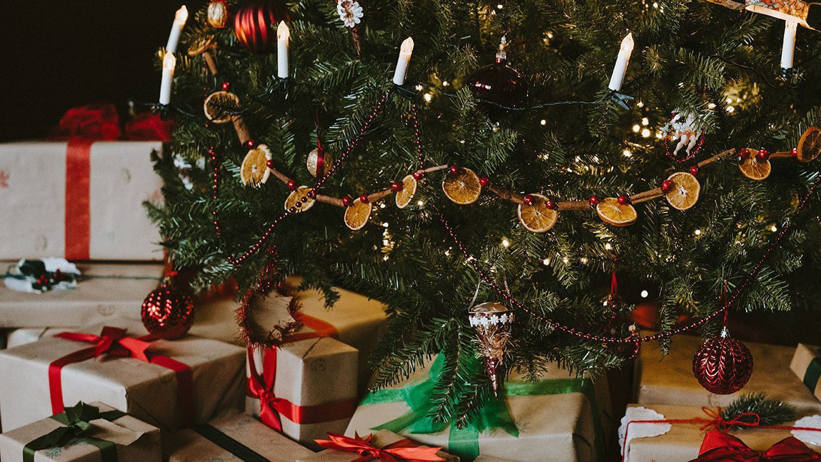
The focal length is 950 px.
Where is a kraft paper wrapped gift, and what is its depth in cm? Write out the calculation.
Location: (507, 418)
Edges: (355, 414), (610, 421)
Apparent span = √((610 − 355)² + (421 − 414)²) = 255 px
Real span ≈ 34.4 cm
Distance from the camera = focal length × real span / apparent span = 950 × 34.4 / 255 = 128.2 cm
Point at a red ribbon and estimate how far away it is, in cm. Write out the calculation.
Location: (120, 350)
Edges: (55, 359), (191, 379)
Apparent span = √((191 − 55)² + (379 − 359)²) = 137 px
Real span ≈ 20.6 cm
Distance from the camera = focal length × real span / apparent span = 950 × 20.6 / 137 = 142.8 cm
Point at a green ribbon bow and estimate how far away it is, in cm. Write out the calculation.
Location: (484, 417)
Edges: (361, 403), (598, 407)
Apparent span = √((598 − 361)² + (407 − 403)²) = 237 px
Real span ≈ 32.3 cm
Distance from the camera = focal length × real span / apparent span = 950 × 32.3 / 237 = 129.5 cm
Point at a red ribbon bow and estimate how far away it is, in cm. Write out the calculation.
Location: (383, 452)
Edges: (315, 441), (443, 459)
Apparent span = √((443 − 315)² + (459 − 441)²) = 129 px
Real span ≈ 16.7 cm
Distance from the camera = focal length × real span / apparent span = 950 × 16.7 / 129 = 123.0 cm
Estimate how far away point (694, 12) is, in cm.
117.3
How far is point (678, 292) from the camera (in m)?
1.182
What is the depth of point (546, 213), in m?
1.139
